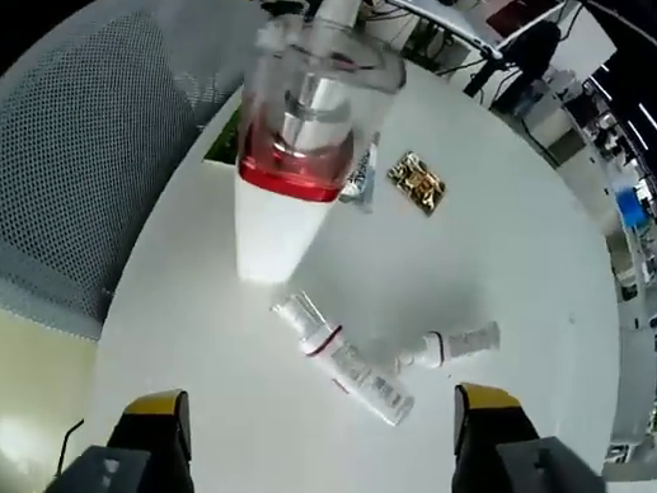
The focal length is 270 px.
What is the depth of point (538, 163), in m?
0.446
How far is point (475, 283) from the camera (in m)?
0.251
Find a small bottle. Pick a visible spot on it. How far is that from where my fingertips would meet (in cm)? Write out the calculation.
Where the fingertips would meet: at (345, 380), depth ~ 12.8 cm
Small bottle: at (323, 343), depth ~ 16.2 cm
Forward = object depth - fingertip depth = 16.2 - 12.8 = 3.4 cm
Right of the fingertips ~ -1.1 cm
Down from the fingertips ~ -1.1 cm
Straight-line distance = sqrt(forward**2 + right**2 + down**2) = sqrt(3.4**2 + (-1.1)**2 + (-1.1)**2) = 3.7 cm
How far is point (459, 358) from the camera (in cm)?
18.8
